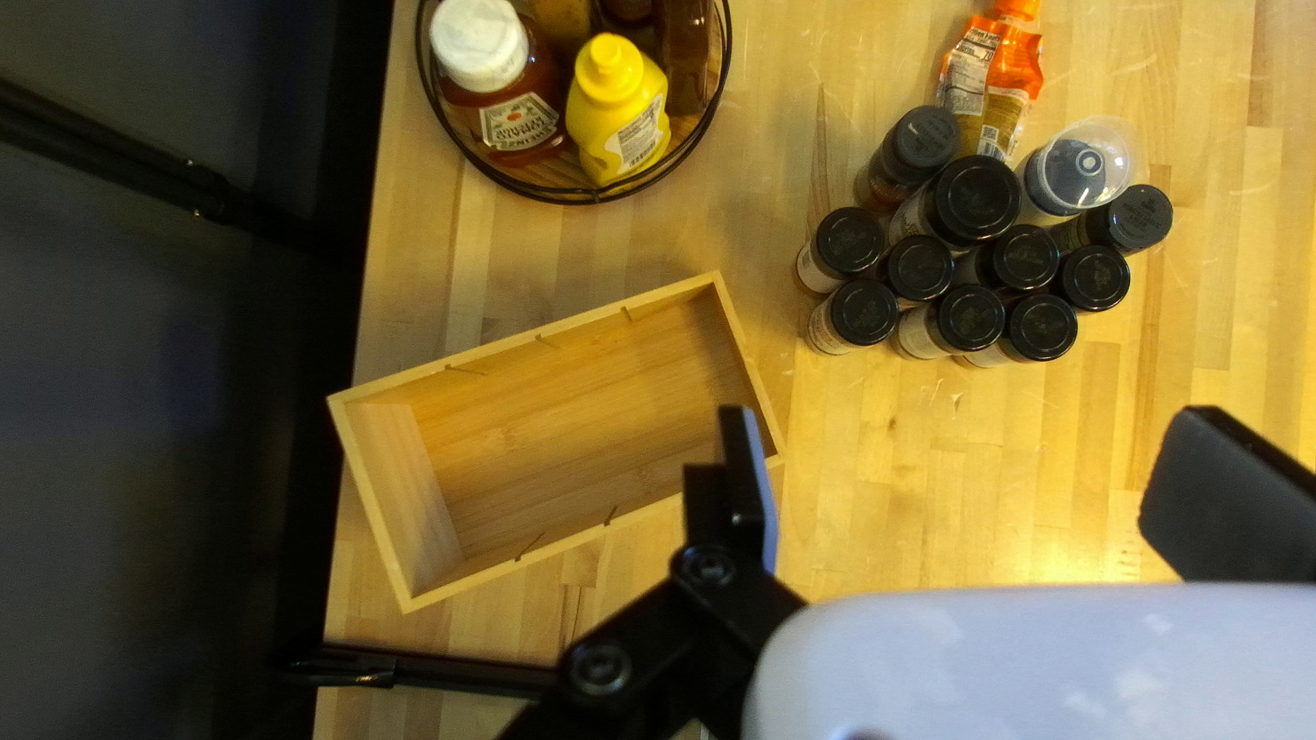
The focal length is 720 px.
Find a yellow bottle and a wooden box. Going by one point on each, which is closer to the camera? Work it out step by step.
Yellow bottle: at (619, 127), depth ≈ 45.2 cm
Wooden box: at (518, 442), depth ≈ 57.2 cm
Comparison: 45.2 < 57.2
Closer: yellow bottle
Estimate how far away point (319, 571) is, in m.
0.793
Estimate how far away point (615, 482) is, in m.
0.569
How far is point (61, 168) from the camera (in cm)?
48.8
